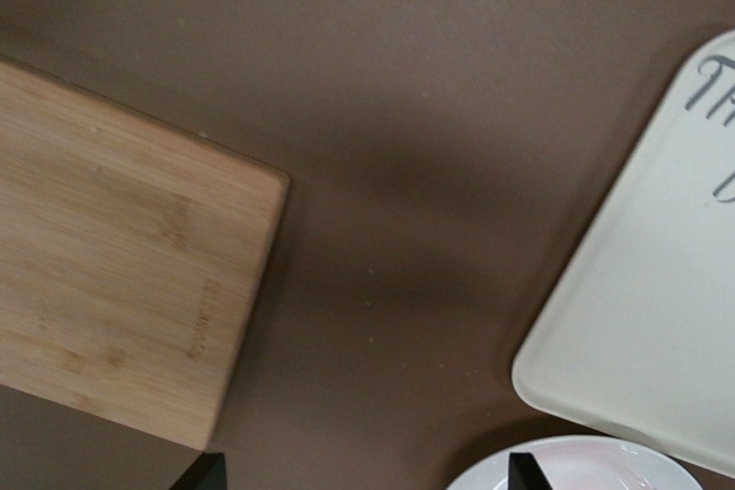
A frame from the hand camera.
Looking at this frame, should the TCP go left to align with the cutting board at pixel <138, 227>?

yes

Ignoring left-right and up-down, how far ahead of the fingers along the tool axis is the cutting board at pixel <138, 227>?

around 15.0 cm

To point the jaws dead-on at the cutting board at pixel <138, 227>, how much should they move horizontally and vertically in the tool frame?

15.8 cm left, then 8.4 cm up

